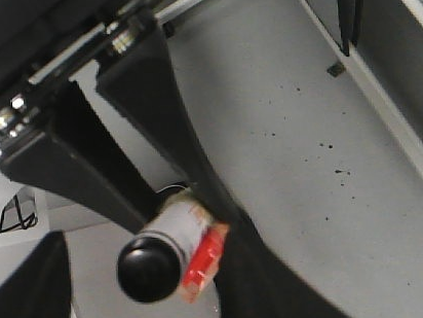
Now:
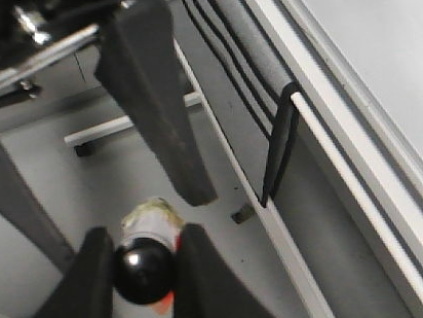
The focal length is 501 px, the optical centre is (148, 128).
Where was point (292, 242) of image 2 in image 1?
[381, 88]
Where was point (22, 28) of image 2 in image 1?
moved
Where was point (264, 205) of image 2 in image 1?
[346, 53]
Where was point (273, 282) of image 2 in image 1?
[380, 129]
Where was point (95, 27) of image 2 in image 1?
moved
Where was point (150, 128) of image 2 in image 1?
moved
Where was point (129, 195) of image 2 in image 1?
[217, 68]
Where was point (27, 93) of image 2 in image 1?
moved
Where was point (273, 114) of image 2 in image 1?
out of view
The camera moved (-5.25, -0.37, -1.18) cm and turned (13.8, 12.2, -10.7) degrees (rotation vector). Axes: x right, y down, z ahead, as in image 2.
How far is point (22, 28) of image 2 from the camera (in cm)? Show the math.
Same point in image 1: it moved, so can't triangulate
Depth ≈ 16.2 cm
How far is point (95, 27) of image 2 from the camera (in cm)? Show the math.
Same point in image 1: it moved, so can't triangulate
Depth ≈ 17.9 cm
